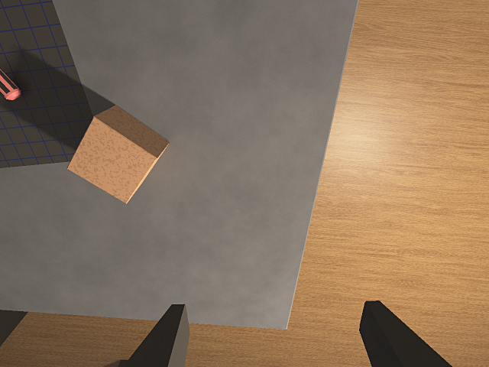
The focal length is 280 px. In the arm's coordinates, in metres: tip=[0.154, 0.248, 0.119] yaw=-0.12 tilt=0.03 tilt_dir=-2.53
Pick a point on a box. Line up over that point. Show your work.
Box: at (117, 153)
Going straight down, the gripper lands at: (260, 139)
Offset right in the image ≈ -0.136 m
Offset up in the image ≈ 0.006 m, ignoring height (the point only appears below the landing spot because of the viewpoint)
Image right, in the arm's axes = (cos(yaw), sin(yaw)) = (cos(-0.12), sin(-0.12)) = (0.993, -0.120)
Image up, in the arm's axes = (-sin(yaw), cos(yaw)) = (0.120, 0.993)
Move = offset right * image right + offset up * image up = -0.136 * (0.993, -0.120) + 0.006 * (0.120, 0.993) = (-0.134, 0.022) m
Target = tip + move = (0.154, 0.248) + (-0.134, 0.022) = (0.020, 0.270) m
Distance to move = sqrt((-0.134)^2 + 0.022^2) = 0.136 m
Lined up before moving (within 0.02 m)? 0.136 >= 0.02, so no
